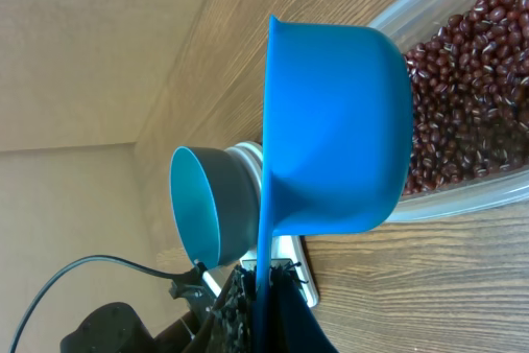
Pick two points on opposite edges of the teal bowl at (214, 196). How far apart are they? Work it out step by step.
Actual size ≈ 13.4 cm
Opposite edges: (202, 148), (227, 263)
Size in the image = √((227 - 202)² + (263 - 148)²) = 118 px
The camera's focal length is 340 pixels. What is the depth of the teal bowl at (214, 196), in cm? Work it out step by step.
Depth = focal length × actual size / size in the image = 340 × 13.4 / 118 = 38.6 cm
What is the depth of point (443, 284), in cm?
26.1
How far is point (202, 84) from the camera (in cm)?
60.1
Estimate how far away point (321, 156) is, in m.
0.10
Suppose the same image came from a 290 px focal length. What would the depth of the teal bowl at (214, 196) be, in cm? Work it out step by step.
Depth = focal length × actual size / size in the image = 290 × 13.4 / 118 = 32.9 cm
